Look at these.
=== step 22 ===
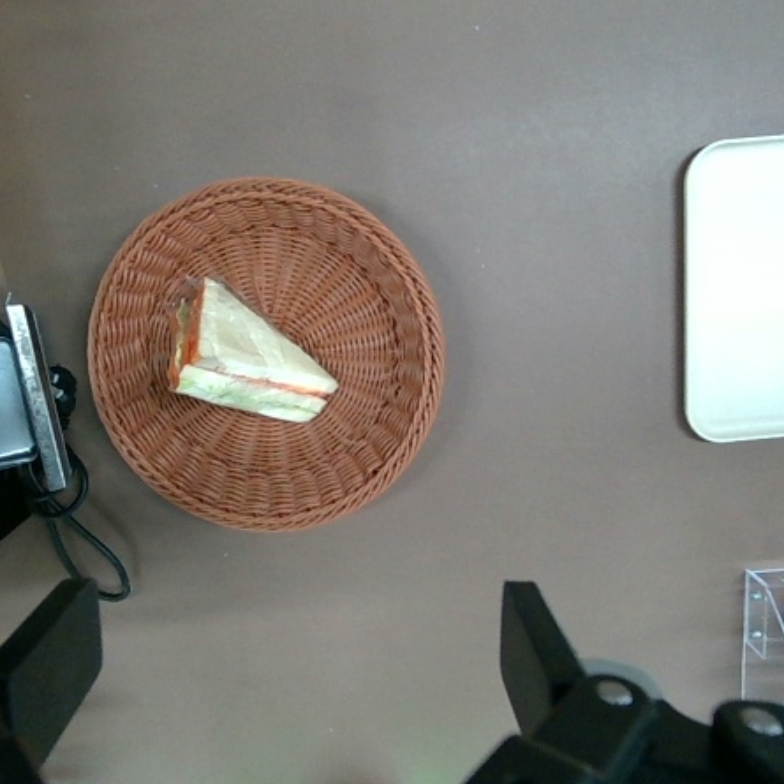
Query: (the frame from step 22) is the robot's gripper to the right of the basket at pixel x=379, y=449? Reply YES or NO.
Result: NO.
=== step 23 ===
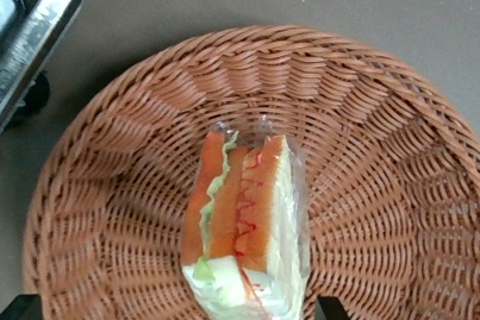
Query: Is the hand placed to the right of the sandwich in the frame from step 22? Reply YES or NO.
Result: YES.
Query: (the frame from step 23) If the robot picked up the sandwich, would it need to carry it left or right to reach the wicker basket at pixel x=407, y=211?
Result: Right.
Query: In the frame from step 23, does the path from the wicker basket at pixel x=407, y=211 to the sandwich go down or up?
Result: Down.
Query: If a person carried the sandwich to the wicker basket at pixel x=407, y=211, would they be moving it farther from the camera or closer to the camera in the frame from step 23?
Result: Farther.
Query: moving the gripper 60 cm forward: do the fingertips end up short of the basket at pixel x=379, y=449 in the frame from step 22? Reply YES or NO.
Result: NO.
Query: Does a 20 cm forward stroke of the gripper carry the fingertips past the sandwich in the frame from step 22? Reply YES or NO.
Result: NO.
